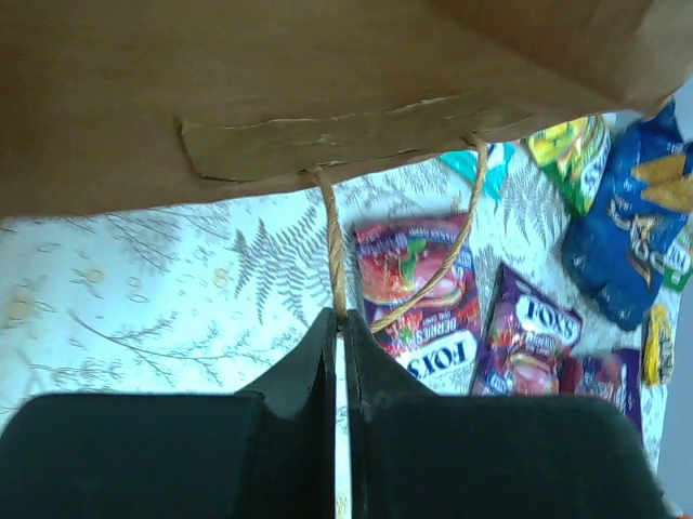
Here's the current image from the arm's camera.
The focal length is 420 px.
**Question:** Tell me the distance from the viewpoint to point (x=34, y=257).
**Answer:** Point (x=34, y=257) lies at roughly 24.2 cm from the camera.

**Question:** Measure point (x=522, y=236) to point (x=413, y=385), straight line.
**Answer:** The distance from point (x=522, y=236) to point (x=413, y=385) is 43.2 cm.

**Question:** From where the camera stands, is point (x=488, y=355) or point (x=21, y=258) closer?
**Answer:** Between point (x=488, y=355) and point (x=21, y=258), the one that comes first in depth is point (x=21, y=258).

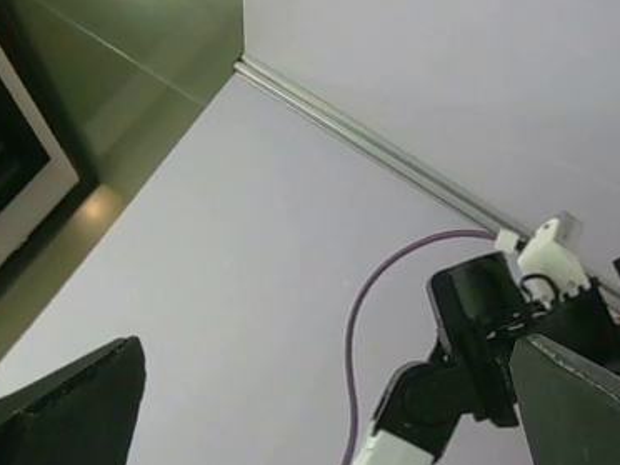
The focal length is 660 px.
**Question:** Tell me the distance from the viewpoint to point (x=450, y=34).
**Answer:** Point (x=450, y=34) lies at roughly 75.1 cm from the camera.

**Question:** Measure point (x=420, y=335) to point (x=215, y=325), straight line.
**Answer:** The distance from point (x=420, y=335) to point (x=215, y=325) is 29.4 cm.

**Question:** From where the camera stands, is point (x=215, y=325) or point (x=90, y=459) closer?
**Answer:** Between point (x=215, y=325) and point (x=90, y=459), the one that comes first in depth is point (x=90, y=459).

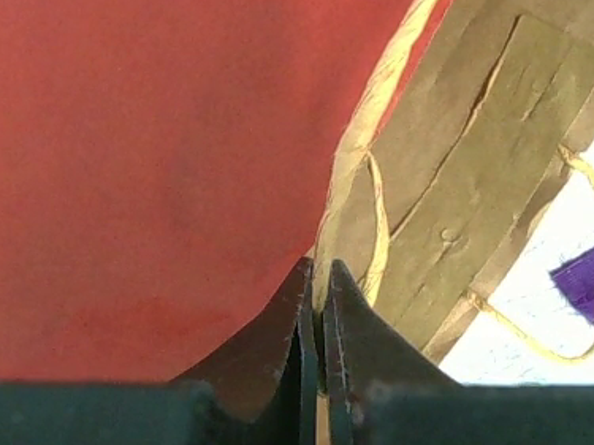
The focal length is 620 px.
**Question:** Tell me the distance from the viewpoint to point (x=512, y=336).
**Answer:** Point (x=512, y=336) lies at roughly 32.9 cm from the camera.

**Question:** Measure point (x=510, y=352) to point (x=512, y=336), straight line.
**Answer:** The distance from point (x=510, y=352) to point (x=512, y=336) is 0.9 cm.

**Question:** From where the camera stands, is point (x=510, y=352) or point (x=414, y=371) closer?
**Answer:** Between point (x=510, y=352) and point (x=414, y=371), the one that comes first in depth is point (x=414, y=371).

